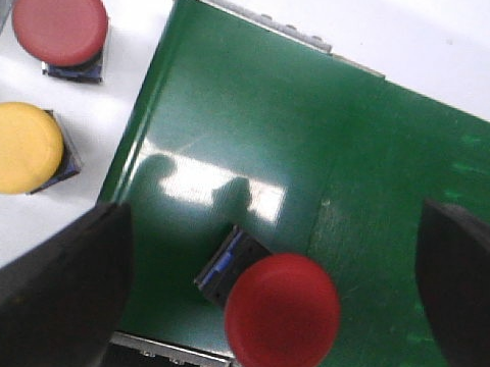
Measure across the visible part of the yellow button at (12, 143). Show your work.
Real size ~ 3.8 cm
Opposite edges: (12, 102), (12, 193)
Size in the image = 193 - 102 = 91 px
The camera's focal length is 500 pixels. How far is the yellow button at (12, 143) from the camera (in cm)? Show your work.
Depth = focal length * real size / size in the image = 500 * 3.8 / 91 = 20.9 cm
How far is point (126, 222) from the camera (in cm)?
11.1
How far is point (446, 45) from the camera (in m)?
0.350
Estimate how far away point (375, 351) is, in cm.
24.5
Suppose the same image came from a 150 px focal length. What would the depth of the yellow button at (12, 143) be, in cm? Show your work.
Depth = focal length * real size / size in the image = 150 * 3.8 / 91 = 6.3 cm
